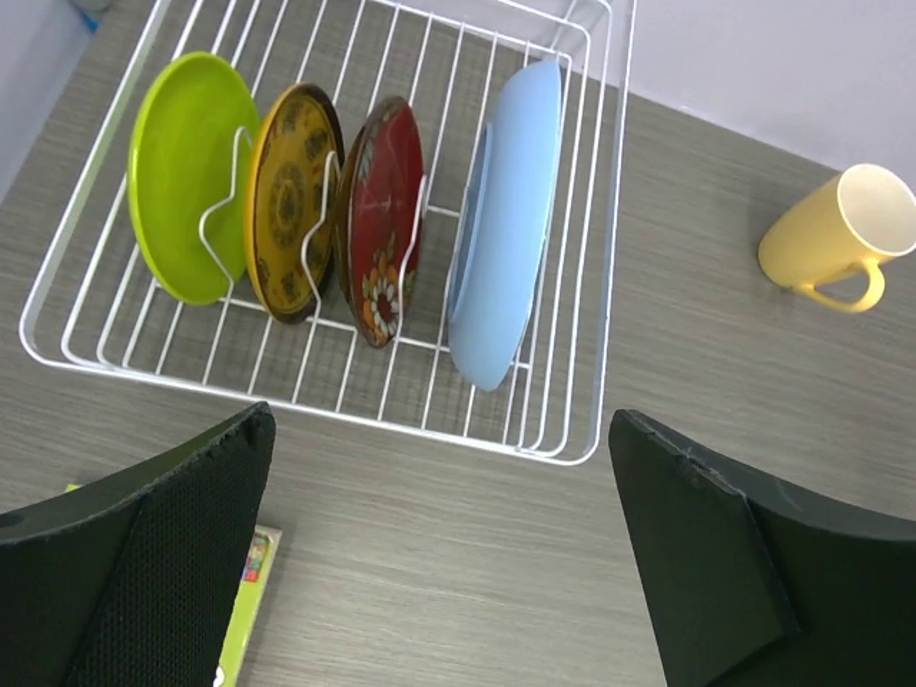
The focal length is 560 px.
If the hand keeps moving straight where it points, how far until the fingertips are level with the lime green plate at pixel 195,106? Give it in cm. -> 24.1 cm more.
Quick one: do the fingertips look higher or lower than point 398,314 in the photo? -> In the photo, the fingertips appear lower than point 398,314.
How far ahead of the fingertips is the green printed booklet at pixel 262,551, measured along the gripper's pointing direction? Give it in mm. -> About 46 mm.
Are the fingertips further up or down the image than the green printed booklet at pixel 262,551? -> The fingertips are further up in the image.
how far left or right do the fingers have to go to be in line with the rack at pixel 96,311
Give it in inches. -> Just about 9.7 in to the left.
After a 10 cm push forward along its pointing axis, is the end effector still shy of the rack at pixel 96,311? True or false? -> true
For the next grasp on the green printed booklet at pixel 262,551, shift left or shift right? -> The answer is left.
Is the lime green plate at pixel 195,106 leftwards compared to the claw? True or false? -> true
